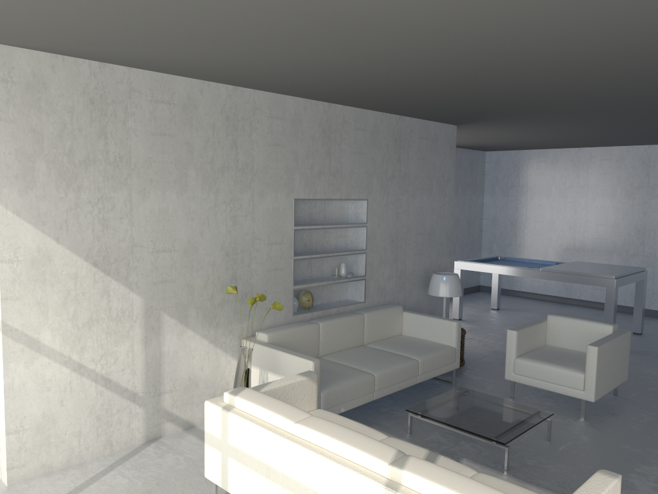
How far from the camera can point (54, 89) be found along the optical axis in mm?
3318

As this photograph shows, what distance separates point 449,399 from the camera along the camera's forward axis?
14.2 feet

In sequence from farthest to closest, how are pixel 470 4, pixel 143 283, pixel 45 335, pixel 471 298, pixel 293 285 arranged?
pixel 471 298 > pixel 293 285 > pixel 143 283 > pixel 45 335 > pixel 470 4

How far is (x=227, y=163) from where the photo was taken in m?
4.22

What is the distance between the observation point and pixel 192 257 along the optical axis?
13.3 ft

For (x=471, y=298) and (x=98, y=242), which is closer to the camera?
(x=98, y=242)

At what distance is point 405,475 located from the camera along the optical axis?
2.24 meters

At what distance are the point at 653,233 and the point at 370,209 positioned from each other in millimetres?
5167

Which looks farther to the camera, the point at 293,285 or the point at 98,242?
the point at 293,285

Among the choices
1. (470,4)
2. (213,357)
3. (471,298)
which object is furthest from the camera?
(471,298)

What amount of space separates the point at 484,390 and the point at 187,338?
2667 mm

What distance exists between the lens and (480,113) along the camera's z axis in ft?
17.7

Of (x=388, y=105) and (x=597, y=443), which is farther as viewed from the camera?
(x=388, y=105)

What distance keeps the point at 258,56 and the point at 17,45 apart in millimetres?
1309

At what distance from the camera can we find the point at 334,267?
5441 mm

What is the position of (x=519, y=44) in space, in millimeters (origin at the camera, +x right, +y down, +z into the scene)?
(971, -1030, 2903)

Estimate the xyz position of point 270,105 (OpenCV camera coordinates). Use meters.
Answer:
(-0.46, -1.11, 4.46)

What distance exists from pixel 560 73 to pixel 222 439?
9.71 feet

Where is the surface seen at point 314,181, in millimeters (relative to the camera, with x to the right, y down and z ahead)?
(-124, -563, 4868)

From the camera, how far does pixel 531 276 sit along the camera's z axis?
7094mm

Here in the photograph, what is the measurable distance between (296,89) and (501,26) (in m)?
2.01

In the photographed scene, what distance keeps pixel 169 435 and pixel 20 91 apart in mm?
2435

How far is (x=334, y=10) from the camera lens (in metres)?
2.42
